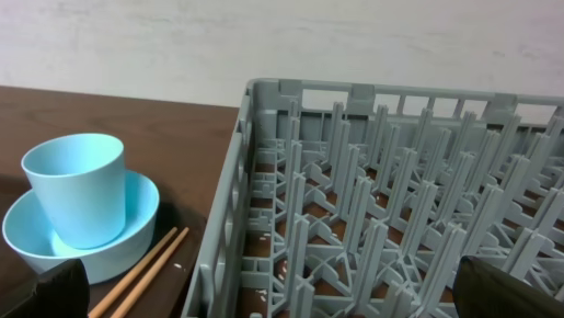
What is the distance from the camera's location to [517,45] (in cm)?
52.3

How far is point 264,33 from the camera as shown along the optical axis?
1.809 feet

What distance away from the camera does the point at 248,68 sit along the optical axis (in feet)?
1.91

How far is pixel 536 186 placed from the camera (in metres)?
0.43

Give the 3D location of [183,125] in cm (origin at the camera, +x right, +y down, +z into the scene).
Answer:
(-15.3, -5.2, 54.7)

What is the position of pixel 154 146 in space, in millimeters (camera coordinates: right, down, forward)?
(-176, -17, 487)

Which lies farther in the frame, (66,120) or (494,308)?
(66,120)

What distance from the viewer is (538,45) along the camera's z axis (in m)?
0.52

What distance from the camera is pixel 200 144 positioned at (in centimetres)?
50.3

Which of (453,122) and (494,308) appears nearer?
(494,308)

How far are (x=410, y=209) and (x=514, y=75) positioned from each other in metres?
0.32

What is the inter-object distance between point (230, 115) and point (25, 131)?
11.76 inches

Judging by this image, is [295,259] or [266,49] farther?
[266,49]

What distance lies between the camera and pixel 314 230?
0.34 m

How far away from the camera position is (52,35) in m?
0.59

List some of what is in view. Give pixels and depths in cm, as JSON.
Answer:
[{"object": "chopsticks", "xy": [138, 287], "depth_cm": 28.1}, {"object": "cup", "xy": [75, 188], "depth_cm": 26.7}]

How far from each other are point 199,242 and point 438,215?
245 millimetres

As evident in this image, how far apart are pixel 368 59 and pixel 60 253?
475 mm
